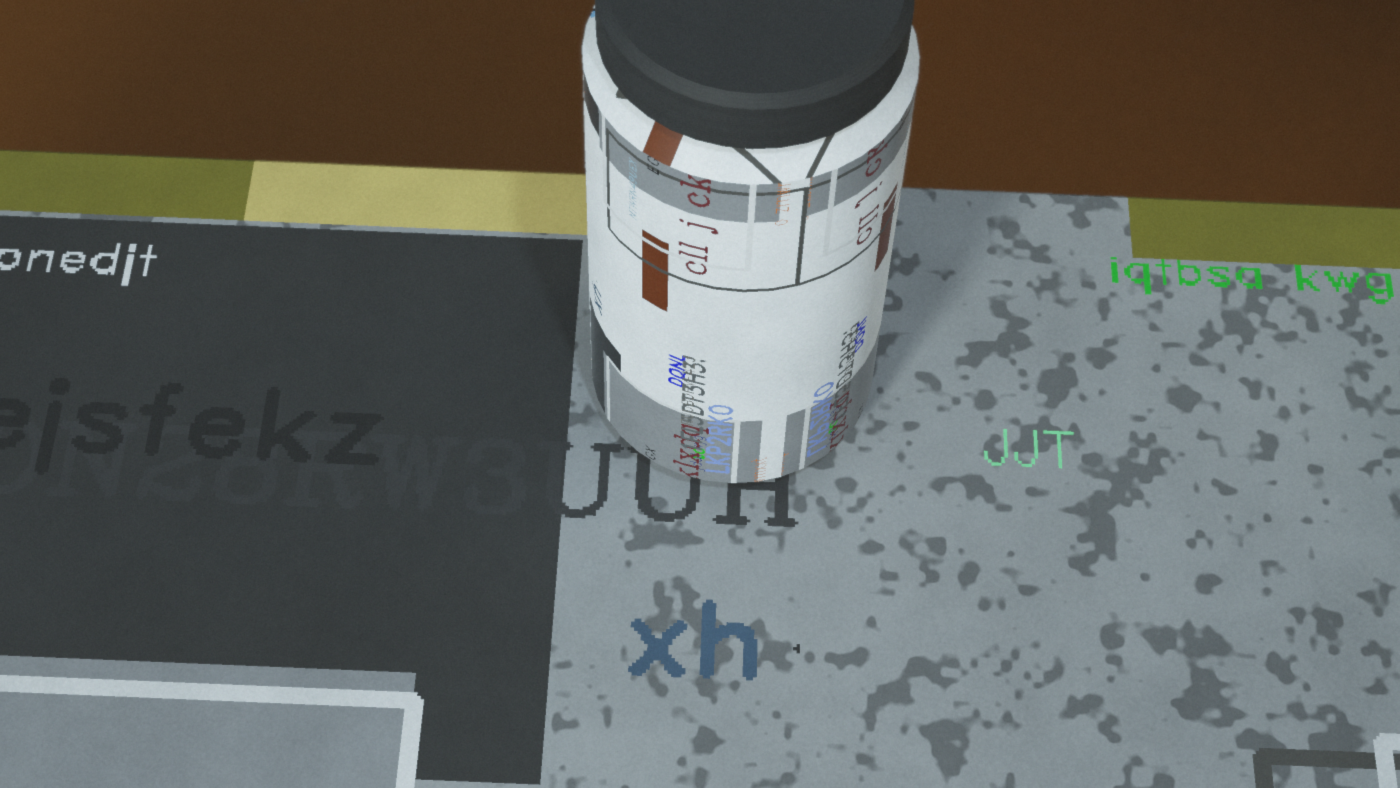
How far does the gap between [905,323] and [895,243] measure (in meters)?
0.023

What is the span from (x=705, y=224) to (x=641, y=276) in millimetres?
29

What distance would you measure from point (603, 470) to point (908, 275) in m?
0.090

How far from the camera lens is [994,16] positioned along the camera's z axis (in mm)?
1529

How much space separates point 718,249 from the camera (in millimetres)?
448

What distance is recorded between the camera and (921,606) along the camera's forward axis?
510 mm

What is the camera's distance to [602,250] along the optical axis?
0.477 meters

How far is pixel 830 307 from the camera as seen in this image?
473 millimetres

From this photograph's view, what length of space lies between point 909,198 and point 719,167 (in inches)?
5.84

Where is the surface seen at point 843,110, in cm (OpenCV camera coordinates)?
(2.6, -5.1, 42.5)

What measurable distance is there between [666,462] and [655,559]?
0.071ft

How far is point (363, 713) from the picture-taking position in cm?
49.3

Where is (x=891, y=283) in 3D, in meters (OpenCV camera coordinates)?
(0.045, -0.026, 0.557)

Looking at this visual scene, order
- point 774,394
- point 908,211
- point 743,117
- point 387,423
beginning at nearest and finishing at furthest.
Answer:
point 743,117 < point 774,394 < point 387,423 < point 908,211

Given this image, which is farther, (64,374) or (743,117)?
(64,374)

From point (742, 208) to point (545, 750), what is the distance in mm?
127

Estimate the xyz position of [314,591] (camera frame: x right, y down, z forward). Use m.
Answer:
(-0.083, 0.043, 0.509)

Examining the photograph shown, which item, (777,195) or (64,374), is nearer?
(777,195)

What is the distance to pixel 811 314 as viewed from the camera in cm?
47.1

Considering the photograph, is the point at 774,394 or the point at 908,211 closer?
the point at 774,394

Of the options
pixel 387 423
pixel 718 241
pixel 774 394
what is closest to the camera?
pixel 718 241

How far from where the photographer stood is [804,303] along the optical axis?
0.466 m

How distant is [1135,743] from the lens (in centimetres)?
49.3
